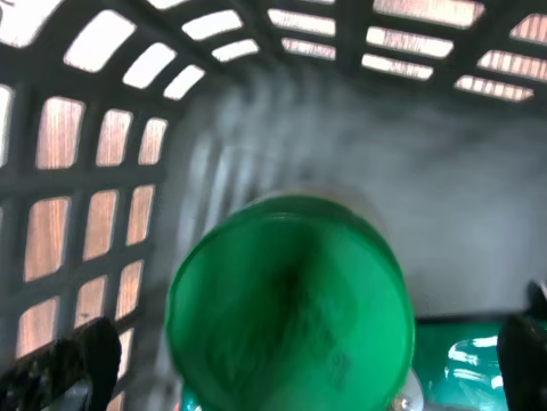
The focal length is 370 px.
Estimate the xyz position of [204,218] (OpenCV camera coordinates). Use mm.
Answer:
(-32, 6, 181)

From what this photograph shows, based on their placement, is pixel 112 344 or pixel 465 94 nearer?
pixel 112 344

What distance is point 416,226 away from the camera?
0.163 m

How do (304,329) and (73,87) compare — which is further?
(73,87)

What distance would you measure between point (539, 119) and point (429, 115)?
1.81 inches

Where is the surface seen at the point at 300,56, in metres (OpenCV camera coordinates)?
(0.012, -0.064, 0.159)

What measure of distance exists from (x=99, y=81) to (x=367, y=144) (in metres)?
0.105

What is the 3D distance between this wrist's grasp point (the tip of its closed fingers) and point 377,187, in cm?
8.9

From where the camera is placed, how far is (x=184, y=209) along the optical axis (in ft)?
0.587

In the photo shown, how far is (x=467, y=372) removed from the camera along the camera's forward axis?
0.505 ft

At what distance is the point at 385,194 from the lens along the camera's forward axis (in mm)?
164

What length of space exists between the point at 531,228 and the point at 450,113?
0.063 meters

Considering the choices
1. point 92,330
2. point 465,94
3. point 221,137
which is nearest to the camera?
point 92,330

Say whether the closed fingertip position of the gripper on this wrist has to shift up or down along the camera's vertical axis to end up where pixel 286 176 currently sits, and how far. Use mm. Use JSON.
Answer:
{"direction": "up", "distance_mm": 47}

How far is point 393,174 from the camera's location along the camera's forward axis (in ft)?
0.530

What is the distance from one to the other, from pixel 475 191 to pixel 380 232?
46mm

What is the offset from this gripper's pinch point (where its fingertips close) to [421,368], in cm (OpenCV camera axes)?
(5.7, 3.9, 6.5)

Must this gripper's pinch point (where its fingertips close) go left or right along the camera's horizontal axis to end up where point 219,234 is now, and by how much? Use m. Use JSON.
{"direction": "left", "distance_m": 0.022}

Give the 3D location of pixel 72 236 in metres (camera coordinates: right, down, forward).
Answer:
(-0.069, 0.011, 0.135)

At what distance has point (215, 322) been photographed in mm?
98

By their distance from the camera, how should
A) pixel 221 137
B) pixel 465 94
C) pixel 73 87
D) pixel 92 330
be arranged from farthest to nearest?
pixel 221 137 → pixel 465 94 → pixel 73 87 → pixel 92 330

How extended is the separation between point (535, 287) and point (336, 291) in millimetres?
120

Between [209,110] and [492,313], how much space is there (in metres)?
0.159

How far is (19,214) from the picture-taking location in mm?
114

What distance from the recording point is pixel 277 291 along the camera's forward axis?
9.3cm

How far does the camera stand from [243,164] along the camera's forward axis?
0.572ft
